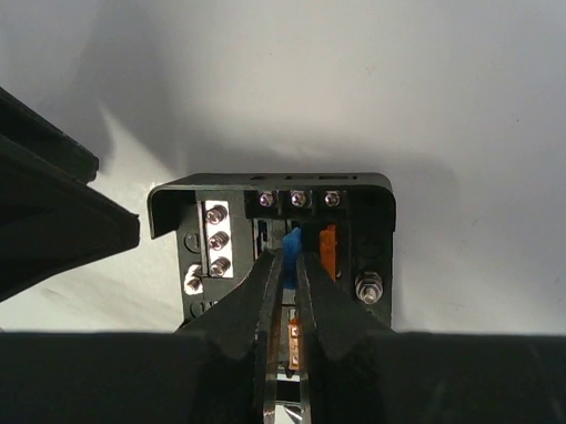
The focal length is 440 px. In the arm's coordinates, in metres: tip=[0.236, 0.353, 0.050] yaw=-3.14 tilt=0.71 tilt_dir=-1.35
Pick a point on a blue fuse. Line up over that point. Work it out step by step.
Blue fuse: pixel (291, 245)
Where the gripper would land: (280, 259)
Offset right in the picture ≈ 0.006 m
Offset up in the picture ≈ 0.007 m
Picture right, in the arm's axes = (cos(yaw), sin(yaw)) = (cos(-3.14), sin(-3.14)) = (-1.000, -0.002)
Picture up, in the arm's axes = (-sin(yaw), cos(yaw)) = (0.002, -1.000)
Move = offset right · picture right + offset up · picture up = 0.006 · (-1.000, -0.002) + 0.007 · (0.002, -1.000) = (-0.006, -0.007) m
Target = tip + move = (0.236, 0.353) + (-0.006, -0.007) = (0.230, 0.346) m
Length of the move = √((-0.006)² + (-0.007)²) = 0.009 m
Already lined up (within 0.02 m)? 0.009 < 0.02, so yes
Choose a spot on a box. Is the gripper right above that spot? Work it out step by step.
Box: pixel (378, 224)
Where the gripper would land: (280, 259)
Offset right in the picture ≈ 0.033 m
Offset up in the picture ≈ 0.012 m
Picture right, in the arm's axes = (cos(yaw), sin(yaw)) = (cos(-3.14), sin(-3.14)) = (-1.000, -0.002)
Picture up, in the arm's axes = (-sin(yaw), cos(yaw)) = (0.002, -1.000)
Move = offset right · picture right + offset up · picture up = 0.033 · (-1.000, -0.002) + 0.012 · (0.002, -1.000) = (-0.033, -0.012) m
Target = tip + move = (0.236, 0.353) + (-0.033, -0.012) = (0.203, 0.341) m
Length of the move = √((-0.033)² + (-0.012)²) = 0.035 m
Lined up (within 0.02 m)? 0.035 ≥ 0.02, so no
